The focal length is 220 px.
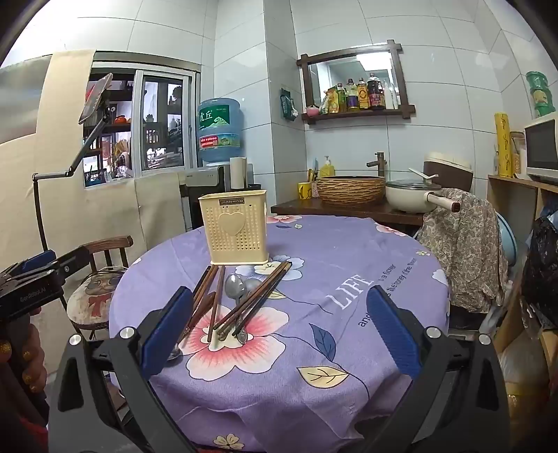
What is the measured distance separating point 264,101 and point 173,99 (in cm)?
65.2

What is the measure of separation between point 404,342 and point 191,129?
1.531 metres

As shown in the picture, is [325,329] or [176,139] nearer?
[325,329]

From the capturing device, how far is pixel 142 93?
0.931 m

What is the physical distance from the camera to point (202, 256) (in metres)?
0.520

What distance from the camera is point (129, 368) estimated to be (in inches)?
1.72

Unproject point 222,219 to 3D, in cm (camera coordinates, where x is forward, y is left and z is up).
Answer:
(44.1, 11.8, 1.2)

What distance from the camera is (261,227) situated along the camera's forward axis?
1.465 ft

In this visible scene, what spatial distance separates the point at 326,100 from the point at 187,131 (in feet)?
3.100

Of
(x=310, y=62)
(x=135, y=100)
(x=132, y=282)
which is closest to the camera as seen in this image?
(x=132, y=282)

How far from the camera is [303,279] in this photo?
0.389 m

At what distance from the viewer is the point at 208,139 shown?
1.107 metres

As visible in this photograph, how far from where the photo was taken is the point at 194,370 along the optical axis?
187mm

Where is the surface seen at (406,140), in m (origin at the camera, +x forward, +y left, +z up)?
(1.082, -0.788, 0.521)

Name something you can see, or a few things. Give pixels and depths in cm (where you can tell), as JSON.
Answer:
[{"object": "cloth-draped chair", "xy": [464, 244]}, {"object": "woven basin", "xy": [351, 190], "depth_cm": 96.6}, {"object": "purple flowered cloth", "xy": [349, 314], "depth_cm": 27.4}, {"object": "pot", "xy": [412, 199], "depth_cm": 76.9}, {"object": "cream perforated utensil holder", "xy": [237, 232], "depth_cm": 45.0}]

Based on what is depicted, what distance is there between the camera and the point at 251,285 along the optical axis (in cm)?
37.1

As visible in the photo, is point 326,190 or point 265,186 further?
point 265,186

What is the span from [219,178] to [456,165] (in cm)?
125.7
